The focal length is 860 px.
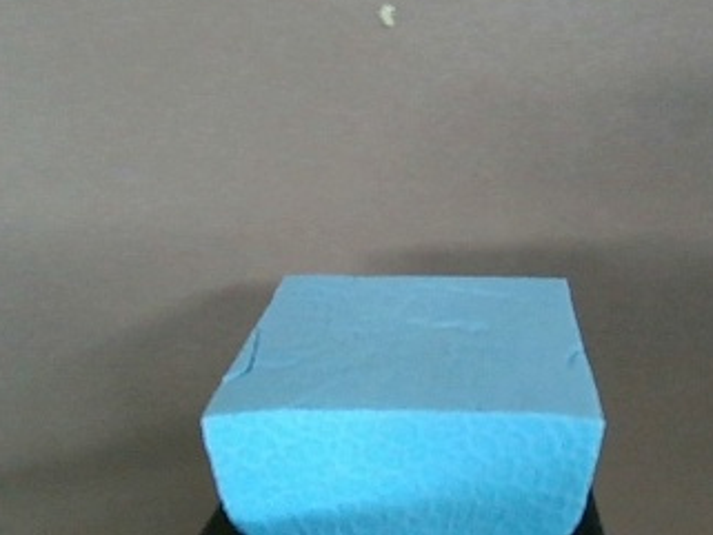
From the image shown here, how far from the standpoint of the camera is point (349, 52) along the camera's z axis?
0.212 meters

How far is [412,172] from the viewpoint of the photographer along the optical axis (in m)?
0.217

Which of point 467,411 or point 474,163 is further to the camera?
point 474,163

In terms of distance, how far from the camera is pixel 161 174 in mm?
213

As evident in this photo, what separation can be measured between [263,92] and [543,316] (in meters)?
0.095

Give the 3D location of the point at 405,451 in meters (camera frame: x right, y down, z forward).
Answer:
(0.007, 0.027, 0.126)

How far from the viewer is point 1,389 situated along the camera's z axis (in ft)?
0.714

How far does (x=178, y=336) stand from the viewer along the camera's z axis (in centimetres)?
21.9

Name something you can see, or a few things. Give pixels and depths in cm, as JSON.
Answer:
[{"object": "blue block", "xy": [407, 449], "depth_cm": 12.6}]

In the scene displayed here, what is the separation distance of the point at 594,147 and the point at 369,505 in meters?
0.126

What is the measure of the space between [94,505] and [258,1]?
0.129 m

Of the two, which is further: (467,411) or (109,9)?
(109,9)

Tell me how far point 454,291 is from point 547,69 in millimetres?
80

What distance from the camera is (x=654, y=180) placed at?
0.222m

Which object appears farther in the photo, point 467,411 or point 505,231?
point 505,231

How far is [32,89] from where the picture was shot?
20.8 cm

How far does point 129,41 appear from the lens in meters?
0.208

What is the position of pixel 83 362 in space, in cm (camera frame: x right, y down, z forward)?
(-6.5, 2.3, 21.8)
